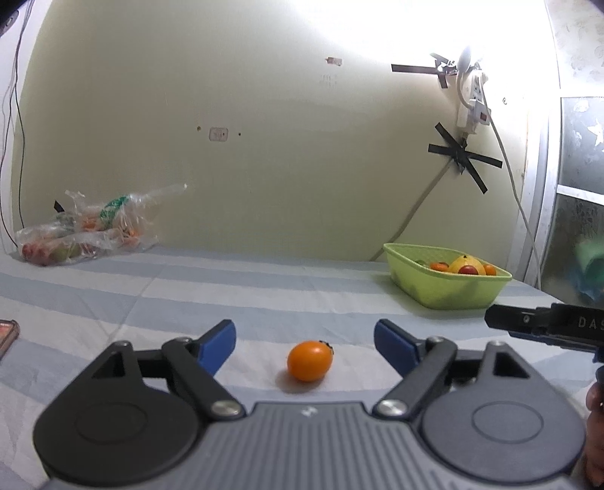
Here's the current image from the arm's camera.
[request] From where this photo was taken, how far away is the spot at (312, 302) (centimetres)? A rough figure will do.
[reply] About 33 cm.
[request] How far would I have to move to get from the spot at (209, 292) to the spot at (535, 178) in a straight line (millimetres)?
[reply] About 785 mm.
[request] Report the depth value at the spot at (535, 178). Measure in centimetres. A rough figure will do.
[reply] About 53 cm.
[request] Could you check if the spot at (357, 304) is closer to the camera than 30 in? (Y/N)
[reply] Y.
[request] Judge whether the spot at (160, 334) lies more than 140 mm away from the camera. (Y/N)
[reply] Y.
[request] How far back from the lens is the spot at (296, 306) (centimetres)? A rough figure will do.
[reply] About 31 cm.
